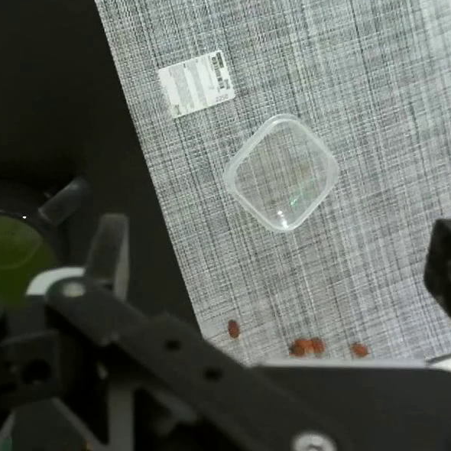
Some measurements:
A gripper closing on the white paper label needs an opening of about 6.3 cm.
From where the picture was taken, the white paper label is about 50.5 cm away.
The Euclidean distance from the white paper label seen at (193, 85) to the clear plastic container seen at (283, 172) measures 12.2 cm.
